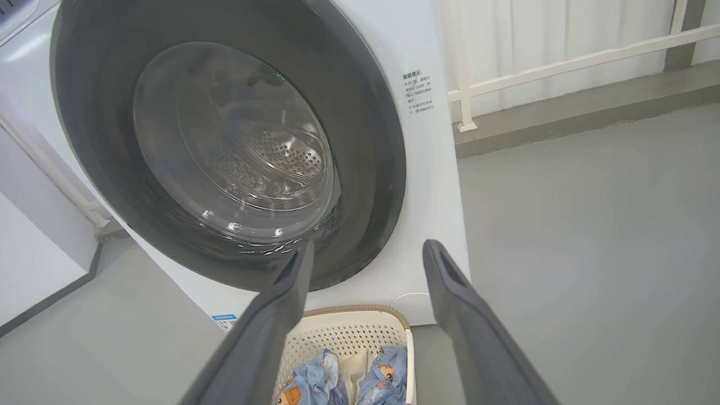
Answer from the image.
distance camera to point x=175, y=240: 47.4cm.
estimated 3D distance, the door located at x=365, y=140 to point x=425, y=346: 44.7cm.
depth at the door located at x=365, y=140: 31.9cm.
point x=305, y=130 z-depth: 38.5cm.
estimated depth of point x=249, y=106: 37.8cm.
distance between point x=175, y=240 and point x=328, y=111: 35.7cm.
nearest to cam (point x=546, y=126|point x=425, y=346): Point x=425, y=346.
